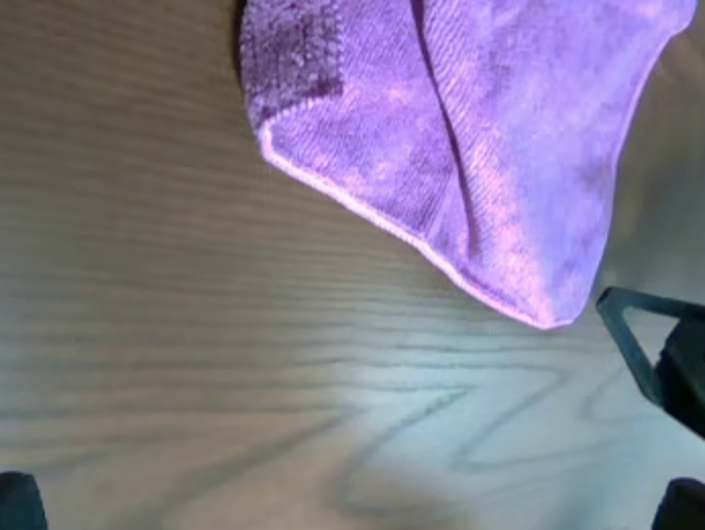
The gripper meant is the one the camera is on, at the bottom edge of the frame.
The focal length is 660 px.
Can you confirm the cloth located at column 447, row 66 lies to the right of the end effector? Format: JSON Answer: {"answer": true}
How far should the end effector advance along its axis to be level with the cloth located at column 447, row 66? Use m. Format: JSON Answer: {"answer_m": 0.149}
